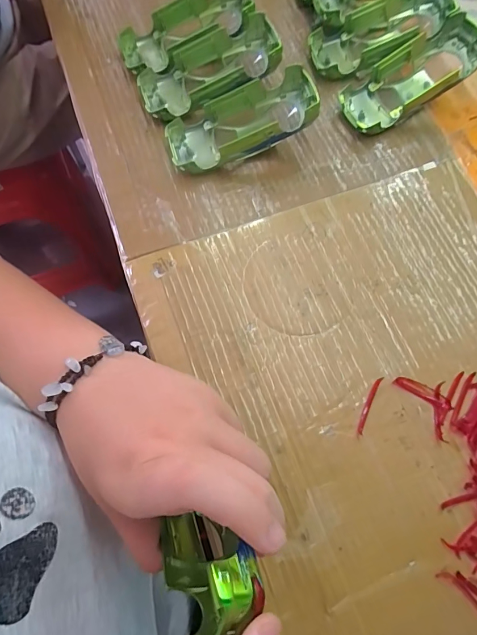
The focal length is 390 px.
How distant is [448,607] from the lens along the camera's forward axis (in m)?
0.24

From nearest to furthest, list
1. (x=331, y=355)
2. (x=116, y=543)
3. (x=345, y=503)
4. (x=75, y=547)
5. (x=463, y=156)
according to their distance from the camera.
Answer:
(x=75, y=547), (x=116, y=543), (x=345, y=503), (x=331, y=355), (x=463, y=156)

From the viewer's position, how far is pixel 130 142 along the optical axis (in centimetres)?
38.2

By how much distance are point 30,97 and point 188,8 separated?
383mm

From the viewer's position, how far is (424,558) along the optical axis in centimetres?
24.7

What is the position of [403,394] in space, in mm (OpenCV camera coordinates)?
(122, 57, 283)

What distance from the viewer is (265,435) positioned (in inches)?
10.63

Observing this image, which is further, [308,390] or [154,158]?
[154,158]

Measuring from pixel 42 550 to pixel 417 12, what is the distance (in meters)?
0.55

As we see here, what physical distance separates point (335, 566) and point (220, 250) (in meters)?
0.25

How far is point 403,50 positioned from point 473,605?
17.72 inches

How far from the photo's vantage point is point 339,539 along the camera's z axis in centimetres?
25.1

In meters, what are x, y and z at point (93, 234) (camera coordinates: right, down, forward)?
(-0.337, -0.193, 0.919)

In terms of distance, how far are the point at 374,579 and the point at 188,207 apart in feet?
1.02

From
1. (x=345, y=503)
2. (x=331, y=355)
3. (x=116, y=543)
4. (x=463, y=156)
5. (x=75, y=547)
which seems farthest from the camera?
(x=463, y=156)

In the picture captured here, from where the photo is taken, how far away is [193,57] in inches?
14.85

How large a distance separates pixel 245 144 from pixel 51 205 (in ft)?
2.20

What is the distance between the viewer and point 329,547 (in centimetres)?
24.9

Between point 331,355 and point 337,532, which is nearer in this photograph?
point 337,532

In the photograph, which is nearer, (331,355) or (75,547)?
(75,547)

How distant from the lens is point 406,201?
1.138ft

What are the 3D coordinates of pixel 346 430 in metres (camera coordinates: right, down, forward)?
(0.077, 0.081, 0.274)

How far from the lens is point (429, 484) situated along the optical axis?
262mm
